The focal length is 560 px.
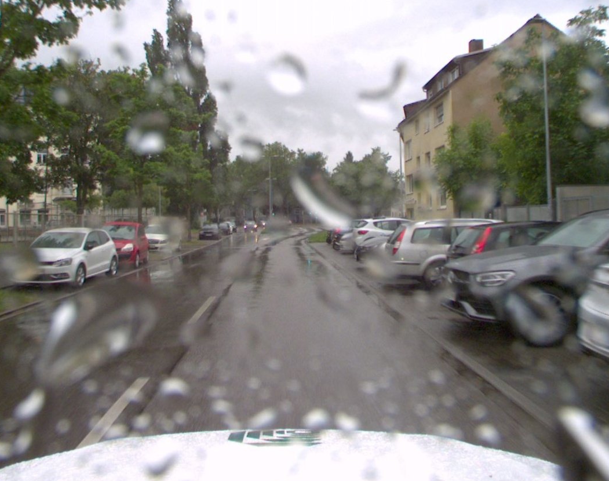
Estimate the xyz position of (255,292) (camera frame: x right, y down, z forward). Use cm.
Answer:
(-106, 104, 1160)

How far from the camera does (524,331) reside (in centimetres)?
680

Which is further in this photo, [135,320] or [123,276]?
[123,276]

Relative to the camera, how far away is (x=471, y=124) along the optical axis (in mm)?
30527

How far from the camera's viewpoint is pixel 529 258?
22.8 ft

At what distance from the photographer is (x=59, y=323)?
42.7ft

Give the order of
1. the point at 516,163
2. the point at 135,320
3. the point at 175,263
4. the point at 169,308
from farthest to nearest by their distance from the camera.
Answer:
the point at 175,263 → the point at 516,163 → the point at 169,308 → the point at 135,320

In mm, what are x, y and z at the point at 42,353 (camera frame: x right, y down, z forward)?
(-6110, 2569, 12720)

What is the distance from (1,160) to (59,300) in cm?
2099

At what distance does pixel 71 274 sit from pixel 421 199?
32215 millimetres

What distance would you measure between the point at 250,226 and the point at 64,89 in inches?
2371

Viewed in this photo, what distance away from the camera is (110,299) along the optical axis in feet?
51.5

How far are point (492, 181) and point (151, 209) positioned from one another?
1315 inches

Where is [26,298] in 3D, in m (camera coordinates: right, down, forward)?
(-5.54, 1.13, 10.83)

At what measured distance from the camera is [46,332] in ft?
42.4

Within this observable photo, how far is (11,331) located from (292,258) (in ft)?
36.6

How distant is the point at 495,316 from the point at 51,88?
12968 millimetres

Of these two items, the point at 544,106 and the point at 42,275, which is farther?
the point at 544,106

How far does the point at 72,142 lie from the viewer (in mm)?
34352

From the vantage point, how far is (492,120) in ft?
110

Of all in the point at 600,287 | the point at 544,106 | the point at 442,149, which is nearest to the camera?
the point at 600,287

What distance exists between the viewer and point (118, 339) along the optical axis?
7.21 m

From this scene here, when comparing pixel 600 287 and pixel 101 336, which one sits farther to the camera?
pixel 101 336
